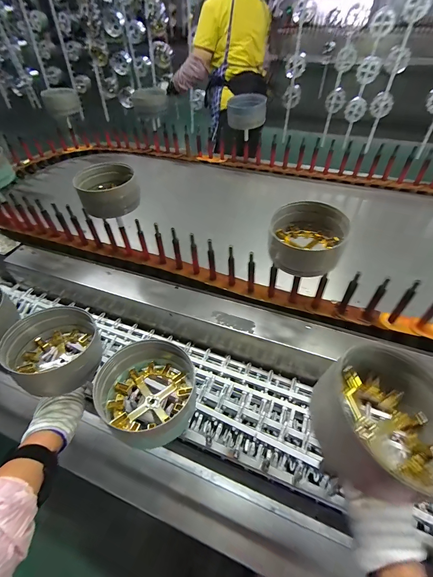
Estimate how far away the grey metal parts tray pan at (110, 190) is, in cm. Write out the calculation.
Edges: (73, 185), (139, 185)
Physical size ≈ 15.6 cm
Size in pixels = 139 − 73 = 66 px
Focal length ≈ 280 px
Distance from the camera = focal length × physical size / size in pixels = 280 × 15.6 / 66 = 66.2 cm
